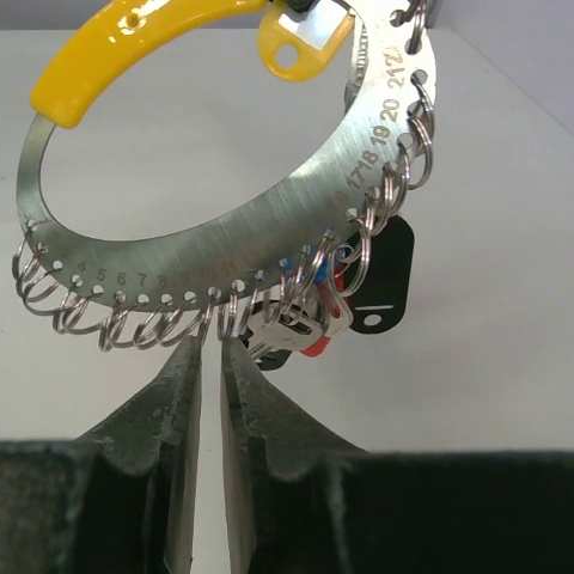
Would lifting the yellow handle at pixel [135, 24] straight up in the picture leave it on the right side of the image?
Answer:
no
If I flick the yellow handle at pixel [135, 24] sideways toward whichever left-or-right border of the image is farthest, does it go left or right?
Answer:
right
